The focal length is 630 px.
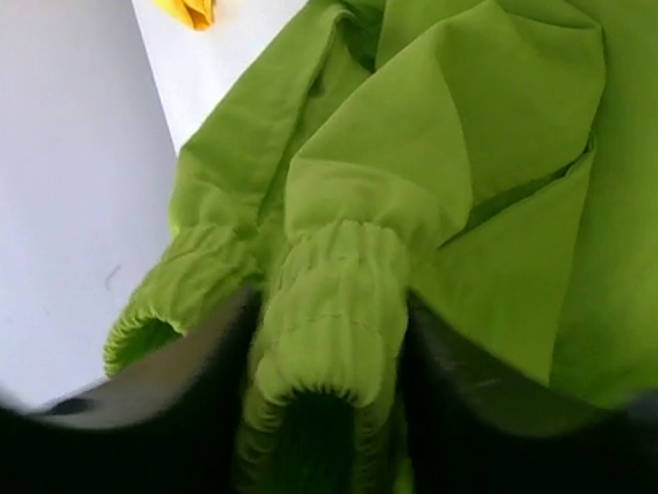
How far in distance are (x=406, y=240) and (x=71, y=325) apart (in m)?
0.780

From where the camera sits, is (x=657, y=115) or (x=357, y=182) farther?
(x=657, y=115)

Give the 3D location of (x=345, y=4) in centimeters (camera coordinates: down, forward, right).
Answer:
(-10.3, 26.6, 0.7)

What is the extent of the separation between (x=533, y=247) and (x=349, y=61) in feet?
0.341

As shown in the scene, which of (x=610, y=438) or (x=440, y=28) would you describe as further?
(x=440, y=28)

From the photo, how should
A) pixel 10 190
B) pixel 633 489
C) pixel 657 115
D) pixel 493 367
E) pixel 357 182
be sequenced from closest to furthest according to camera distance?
pixel 633 489 → pixel 493 367 → pixel 357 182 → pixel 657 115 → pixel 10 190

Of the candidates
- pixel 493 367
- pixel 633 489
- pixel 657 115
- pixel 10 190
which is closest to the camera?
pixel 633 489

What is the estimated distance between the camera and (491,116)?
19.4 centimetres

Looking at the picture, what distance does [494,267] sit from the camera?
0.657 ft

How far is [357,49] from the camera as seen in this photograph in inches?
10.32

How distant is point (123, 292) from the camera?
847 millimetres

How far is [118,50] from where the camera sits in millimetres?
760

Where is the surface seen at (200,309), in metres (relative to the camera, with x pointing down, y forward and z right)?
(0.014, 0.147, -0.029)

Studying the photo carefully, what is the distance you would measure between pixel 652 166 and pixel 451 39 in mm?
80

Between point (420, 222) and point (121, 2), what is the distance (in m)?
0.728

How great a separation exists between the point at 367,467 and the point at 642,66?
16.0cm

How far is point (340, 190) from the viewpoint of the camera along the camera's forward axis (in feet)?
0.451

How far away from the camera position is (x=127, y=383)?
0.285ft

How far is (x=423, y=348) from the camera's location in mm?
102

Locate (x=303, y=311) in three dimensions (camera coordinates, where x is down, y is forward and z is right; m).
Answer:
(0.011, 0.109, -0.004)

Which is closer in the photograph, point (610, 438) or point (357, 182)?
point (610, 438)

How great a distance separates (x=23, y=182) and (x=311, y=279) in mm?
729

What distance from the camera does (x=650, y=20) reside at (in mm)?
192
